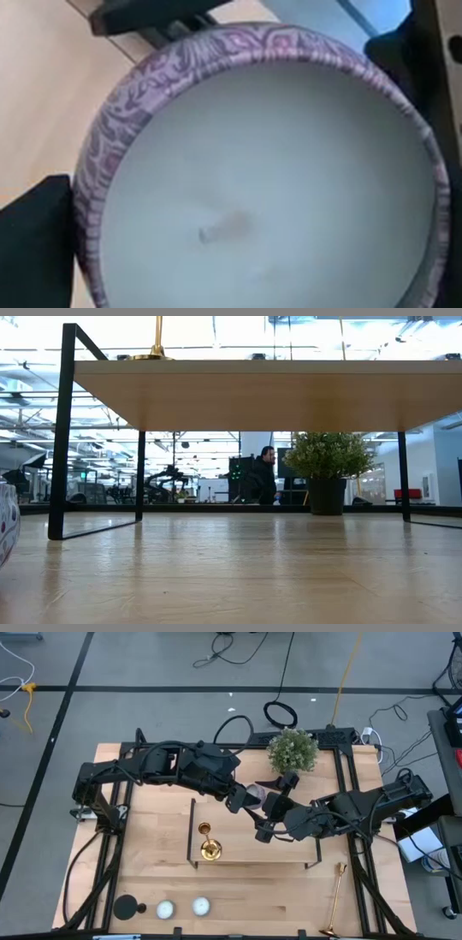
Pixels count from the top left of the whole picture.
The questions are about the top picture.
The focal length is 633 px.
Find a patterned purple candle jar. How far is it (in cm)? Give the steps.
Location: (261, 219)
Opposite edges: (88, 277), (441, 159)
Size in pixels = √((441 − 88)² + (277 − 159)²) = 372 px
True size ≈ 5.6 cm
Distance = focal length × true size ÷ size in pixels = 633 × 5.6 ÷ 372 = 9.5 cm
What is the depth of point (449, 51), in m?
0.137
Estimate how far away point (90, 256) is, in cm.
9.2
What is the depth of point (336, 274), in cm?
10.2
